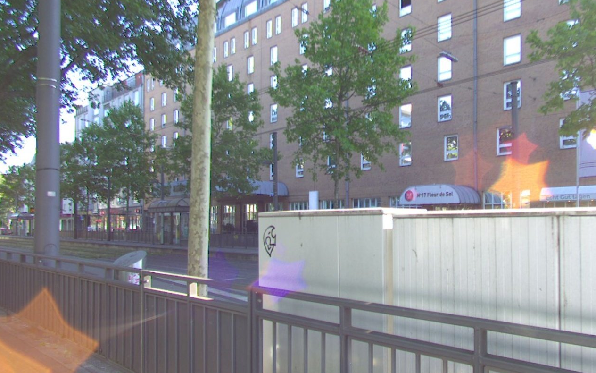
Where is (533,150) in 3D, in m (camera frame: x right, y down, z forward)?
(14.20, -2.15, 27.31)

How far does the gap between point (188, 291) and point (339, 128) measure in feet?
42.4

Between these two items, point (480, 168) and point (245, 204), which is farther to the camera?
point (245, 204)

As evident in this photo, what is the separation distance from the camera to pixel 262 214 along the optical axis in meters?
3.11

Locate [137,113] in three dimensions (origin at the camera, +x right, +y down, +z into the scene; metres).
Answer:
(-13.53, -5.96, 41.89)

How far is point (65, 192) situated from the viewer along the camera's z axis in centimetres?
4680

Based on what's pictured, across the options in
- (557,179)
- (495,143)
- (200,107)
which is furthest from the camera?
(495,143)

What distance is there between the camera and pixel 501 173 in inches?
1132

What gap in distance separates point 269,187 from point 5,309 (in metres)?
18.8

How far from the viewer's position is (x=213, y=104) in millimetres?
4491

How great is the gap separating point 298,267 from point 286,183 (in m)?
26.1

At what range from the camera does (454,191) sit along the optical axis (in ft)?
92.4

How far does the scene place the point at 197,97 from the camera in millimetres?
4352

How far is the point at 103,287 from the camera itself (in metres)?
10.8

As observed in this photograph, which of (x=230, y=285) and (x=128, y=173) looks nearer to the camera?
(x=230, y=285)

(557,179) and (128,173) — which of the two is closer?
(557,179)

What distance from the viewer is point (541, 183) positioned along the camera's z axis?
1057 inches

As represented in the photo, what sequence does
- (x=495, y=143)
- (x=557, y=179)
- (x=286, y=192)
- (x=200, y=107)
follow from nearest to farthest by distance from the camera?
(x=200, y=107) < (x=557, y=179) < (x=495, y=143) < (x=286, y=192)

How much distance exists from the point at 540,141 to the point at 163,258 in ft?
73.5

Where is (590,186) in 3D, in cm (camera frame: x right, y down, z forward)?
(1622, -1, 2481)

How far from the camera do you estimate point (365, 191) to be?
37.2 m

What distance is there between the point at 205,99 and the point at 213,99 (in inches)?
7.2

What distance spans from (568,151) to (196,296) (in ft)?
79.4
